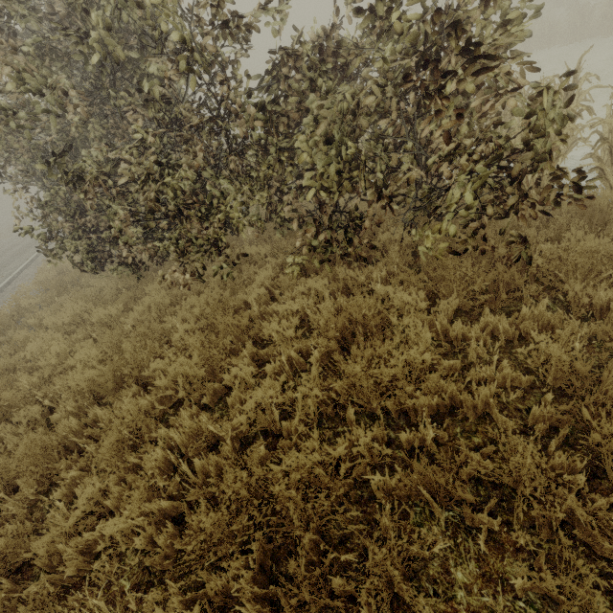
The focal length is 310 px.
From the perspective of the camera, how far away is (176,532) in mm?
2789

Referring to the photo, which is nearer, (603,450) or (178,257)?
(603,450)

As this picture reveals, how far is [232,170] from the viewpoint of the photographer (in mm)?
4488

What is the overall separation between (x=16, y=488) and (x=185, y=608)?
10.9 feet

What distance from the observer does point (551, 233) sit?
4.29 meters

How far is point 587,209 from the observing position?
3924 mm

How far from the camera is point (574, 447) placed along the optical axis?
7.96 feet

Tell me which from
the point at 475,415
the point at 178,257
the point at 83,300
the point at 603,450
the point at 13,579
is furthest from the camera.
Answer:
the point at 83,300

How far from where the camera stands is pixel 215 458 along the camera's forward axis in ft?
9.54

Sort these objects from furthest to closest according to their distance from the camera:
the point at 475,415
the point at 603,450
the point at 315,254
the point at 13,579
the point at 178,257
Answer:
1. the point at 315,254
2. the point at 178,257
3. the point at 13,579
4. the point at 475,415
5. the point at 603,450

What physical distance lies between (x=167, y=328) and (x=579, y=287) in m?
5.81

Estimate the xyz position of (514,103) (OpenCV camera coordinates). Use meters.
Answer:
(2.14, -2.08, 3.15)

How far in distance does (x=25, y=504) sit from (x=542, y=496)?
5.13m

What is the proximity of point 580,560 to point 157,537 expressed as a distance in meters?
2.89

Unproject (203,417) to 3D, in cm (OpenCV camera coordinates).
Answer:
(-113, 122, 337)

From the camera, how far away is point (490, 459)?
2.54 m

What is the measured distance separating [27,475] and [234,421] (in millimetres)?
2522

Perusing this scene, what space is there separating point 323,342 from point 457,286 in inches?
70.9

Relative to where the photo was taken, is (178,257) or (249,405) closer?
(249,405)

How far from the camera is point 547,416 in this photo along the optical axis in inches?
101

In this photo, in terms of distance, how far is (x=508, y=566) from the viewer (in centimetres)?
202

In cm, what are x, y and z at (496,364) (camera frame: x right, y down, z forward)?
(199, 61, 321)

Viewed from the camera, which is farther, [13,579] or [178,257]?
[178,257]
